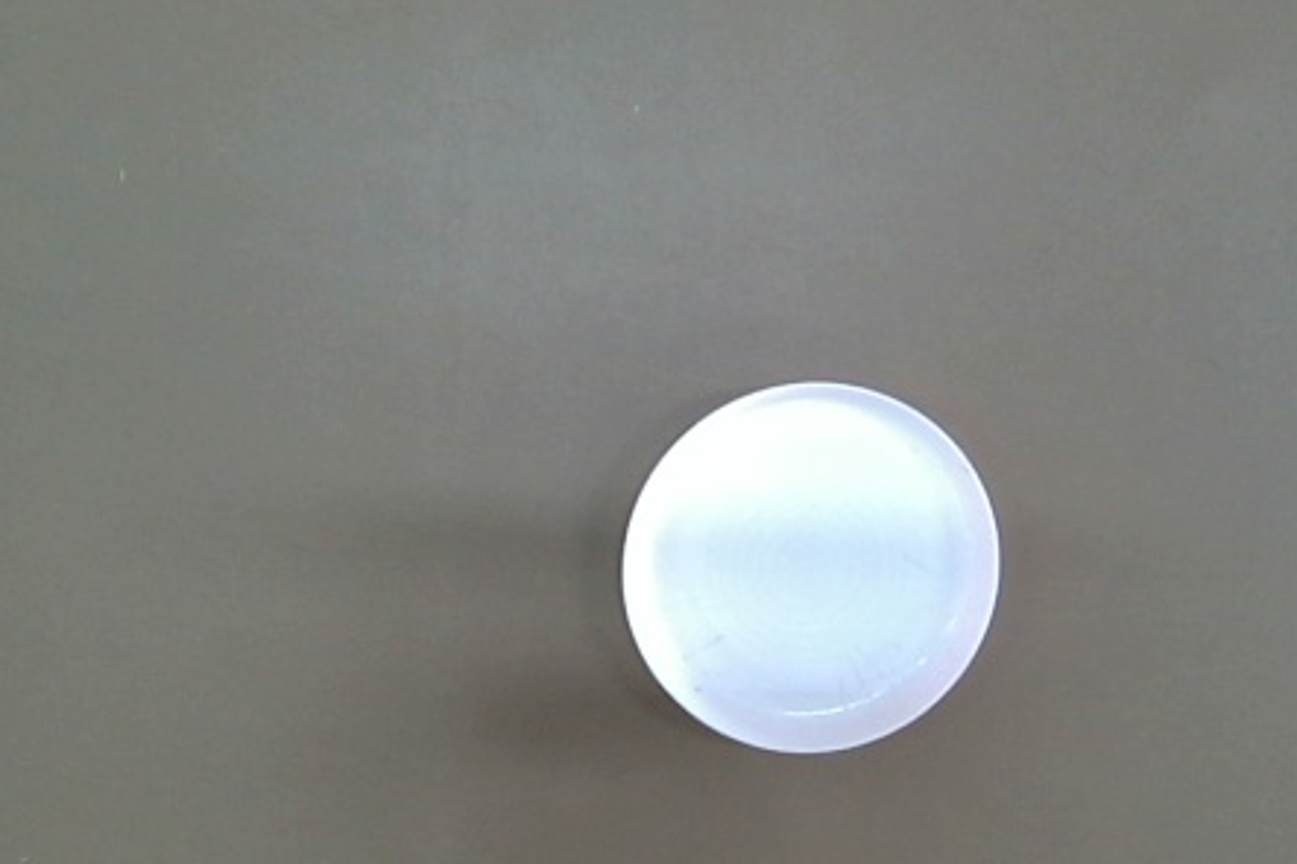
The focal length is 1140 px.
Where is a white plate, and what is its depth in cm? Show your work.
Pixel: (812, 537)
Opposite edges: (625, 568), (996, 568)
Apparent span = 996 − 625 = 371 px
True span ≈ 18.4 cm
Distance = focal length × true span / apparent span = 1140 × 18.4 / 371 = 56.5 cm
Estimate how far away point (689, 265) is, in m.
0.544
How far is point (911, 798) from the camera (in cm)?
59.8
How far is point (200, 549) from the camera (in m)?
0.560
